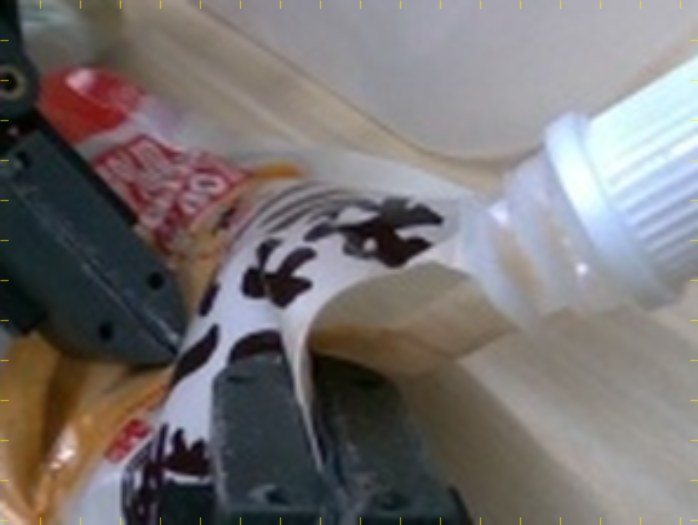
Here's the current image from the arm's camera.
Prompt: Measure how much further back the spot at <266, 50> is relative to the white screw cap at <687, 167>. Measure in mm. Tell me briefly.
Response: Roughly 118 mm farther from the camera.

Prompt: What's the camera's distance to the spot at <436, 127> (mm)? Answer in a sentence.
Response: It's roughly 166 mm from the lens.

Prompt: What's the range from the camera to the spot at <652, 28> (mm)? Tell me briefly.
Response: Close to 174 mm.

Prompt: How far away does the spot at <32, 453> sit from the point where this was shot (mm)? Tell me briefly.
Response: Depth: 143 mm.

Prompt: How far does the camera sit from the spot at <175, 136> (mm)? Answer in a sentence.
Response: The spot at <175, 136> sits about 187 mm away.

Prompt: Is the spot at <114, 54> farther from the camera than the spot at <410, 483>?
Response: yes

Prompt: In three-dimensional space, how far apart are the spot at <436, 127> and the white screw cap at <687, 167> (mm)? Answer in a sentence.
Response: They're about 86 mm apart.

